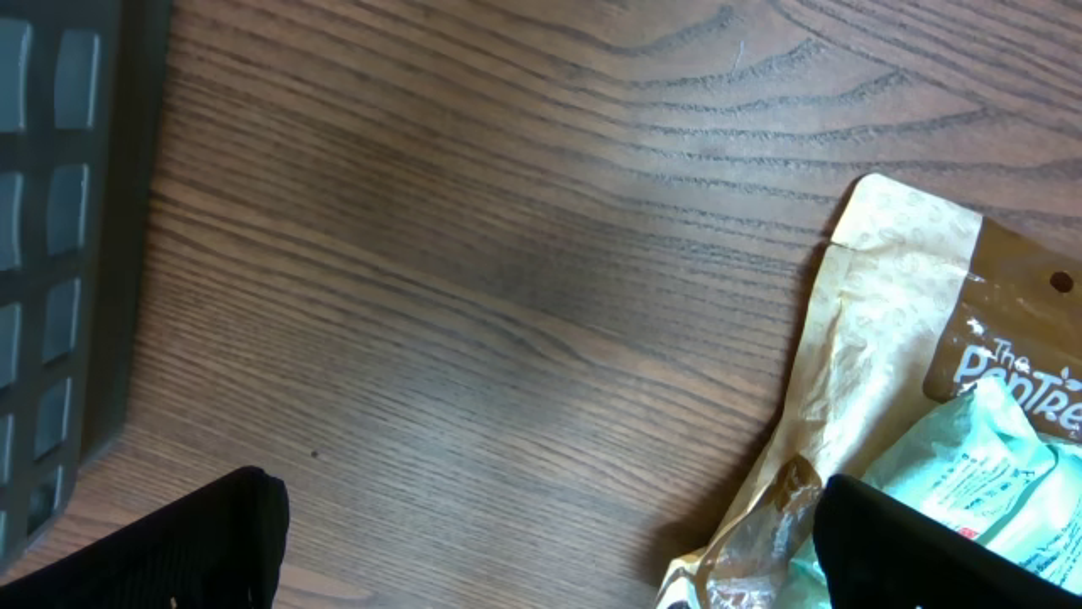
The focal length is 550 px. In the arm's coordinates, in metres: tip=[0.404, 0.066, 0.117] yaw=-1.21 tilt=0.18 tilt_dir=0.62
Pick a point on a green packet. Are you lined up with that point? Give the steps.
Green packet: pixel (974, 471)
Going straight down, the gripper lands at: (556, 304)
Gap right in the picture ~ 0.125 m
Gap up in the picture ~ -0.030 m
Picture right, in the arm's axes = (cos(yaw), sin(yaw)) = (cos(-1.21), sin(-1.21)) = (0.353, -0.936)
Picture up, in the arm's axes = (-sin(yaw), cos(yaw)) = (0.936, 0.353)
Move = gap right * picture right + gap up * picture up = 0.125 * (0.353, -0.936) + (-0.030) * (0.936, 0.353) = (0.016, -0.128) m
New position = tip + move = (0.404, 0.066) + (0.016, -0.128) = (0.420, -0.062) m
Length of the move = sqrt(0.016**2 + (-0.128)**2) = 0.129 m
Lined up (within 0.02 m)? 0.129 >= 0.02, so no
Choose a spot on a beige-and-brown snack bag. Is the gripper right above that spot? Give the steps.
Beige-and-brown snack bag: pixel (944, 305)
Going straight down, the gripper lands at: (556, 304)
Gap right in the picture ~ 0.134 m
Gap up in the picture ~ 0.008 m
Picture right, in the arm's axes = (cos(yaw), sin(yaw)) = (cos(-1.21), sin(-1.21)) = (0.353, -0.936)
Picture up, in the arm's axes = (-sin(yaw), cos(yaw)) = (0.936, 0.353)
Move = gap right * picture right + gap up * picture up = 0.134 * (0.353, -0.936) + 0.008 * (0.936, 0.353) = (0.055, -0.123) m
New position = tip + move = (0.404, 0.066) + (0.055, -0.123) = (0.459, -0.057) m
Length of the move = sqrt(0.055**2 + (-0.123)**2) = 0.135 m
Lined up (within 0.02 m)? 0.135 >= 0.02, so no
